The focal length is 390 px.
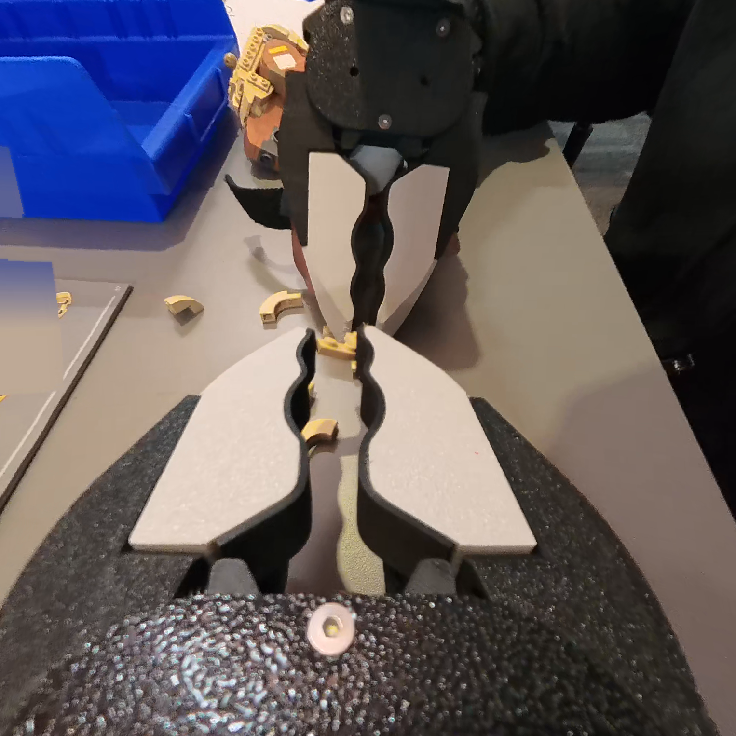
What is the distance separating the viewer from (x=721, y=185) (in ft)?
0.655

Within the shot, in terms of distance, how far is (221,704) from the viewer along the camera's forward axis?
0.138 ft

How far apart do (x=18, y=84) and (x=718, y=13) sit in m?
0.357

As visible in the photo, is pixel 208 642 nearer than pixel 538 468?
Yes

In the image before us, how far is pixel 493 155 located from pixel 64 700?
0.374 metres

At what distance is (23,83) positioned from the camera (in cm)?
18.2

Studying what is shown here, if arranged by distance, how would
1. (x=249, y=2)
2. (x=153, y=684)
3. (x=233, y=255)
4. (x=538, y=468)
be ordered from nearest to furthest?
(x=153, y=684) < (x=538, y=468) < (x=233, y=255) < (x=249, y=2)

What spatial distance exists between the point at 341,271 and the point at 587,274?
160 mm

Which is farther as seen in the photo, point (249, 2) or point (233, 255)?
point (249, 2)

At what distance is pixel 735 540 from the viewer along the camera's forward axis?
0.548ft

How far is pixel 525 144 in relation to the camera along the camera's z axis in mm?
329

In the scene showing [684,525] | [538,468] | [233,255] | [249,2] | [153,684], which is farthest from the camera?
[249,2]

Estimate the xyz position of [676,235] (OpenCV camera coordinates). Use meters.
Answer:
(0.165, -0.073, 0.225)

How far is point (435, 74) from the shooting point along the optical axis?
0.166 meters

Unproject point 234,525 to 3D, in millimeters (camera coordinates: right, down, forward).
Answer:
(-23, 26, 64)

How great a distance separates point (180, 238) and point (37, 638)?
26.0 centimetres

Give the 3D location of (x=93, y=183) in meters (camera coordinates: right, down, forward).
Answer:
(-0.179, -0.120, 0.235)

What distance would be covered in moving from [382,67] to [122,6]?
1.030 ft

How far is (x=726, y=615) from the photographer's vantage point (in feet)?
0.501

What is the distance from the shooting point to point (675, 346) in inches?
8.59

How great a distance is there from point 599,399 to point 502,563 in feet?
0.542

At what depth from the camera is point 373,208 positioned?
0.225 meters
